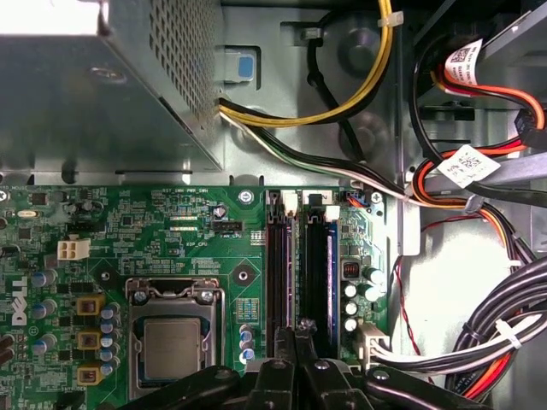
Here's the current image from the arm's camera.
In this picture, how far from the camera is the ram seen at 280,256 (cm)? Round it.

Its depth is about 18 cm.

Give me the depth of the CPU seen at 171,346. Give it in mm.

Roughly 179 mm.

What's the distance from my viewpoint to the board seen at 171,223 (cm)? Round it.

Looks like 19 cm.

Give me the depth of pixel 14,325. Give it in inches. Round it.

Maybe 7 in.

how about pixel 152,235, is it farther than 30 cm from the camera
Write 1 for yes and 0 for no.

0

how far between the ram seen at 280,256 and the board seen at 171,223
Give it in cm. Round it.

My estimate is 6 cm.

